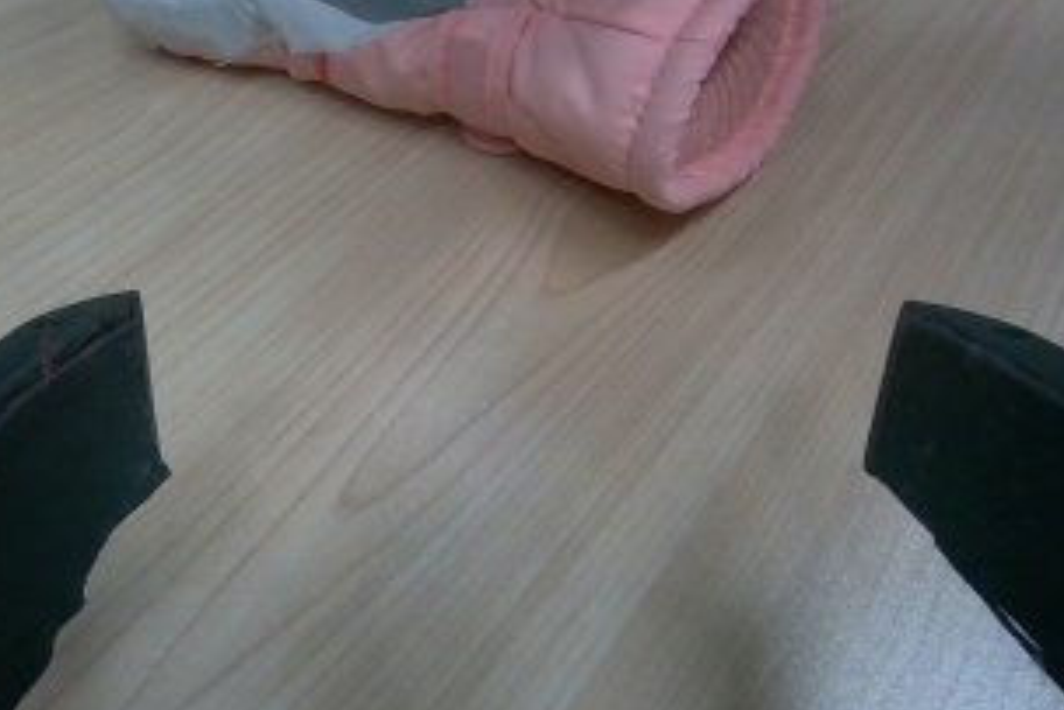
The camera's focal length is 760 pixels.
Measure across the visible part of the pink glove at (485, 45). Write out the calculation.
True size ≈ 17.6 cm
Edges: (155, 45), (817, 45)
Size in pixels = 817 - 155 = 662 px
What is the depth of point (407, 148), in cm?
19.2
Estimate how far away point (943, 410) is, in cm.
8.0
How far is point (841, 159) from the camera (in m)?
0.176
